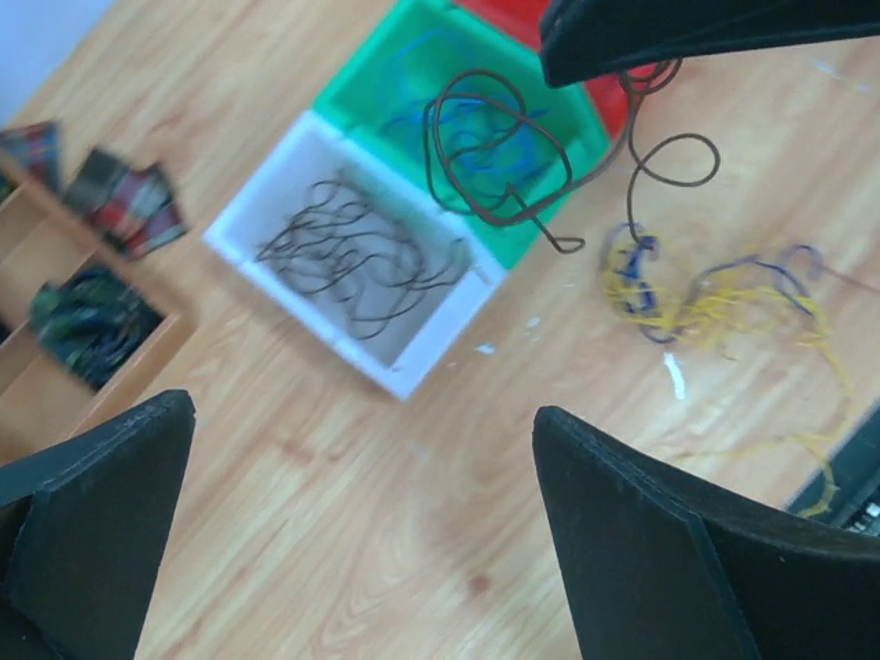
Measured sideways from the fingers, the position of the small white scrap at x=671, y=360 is 22.2cm to the right.
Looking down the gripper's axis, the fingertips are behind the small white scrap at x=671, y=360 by 18.6cm.
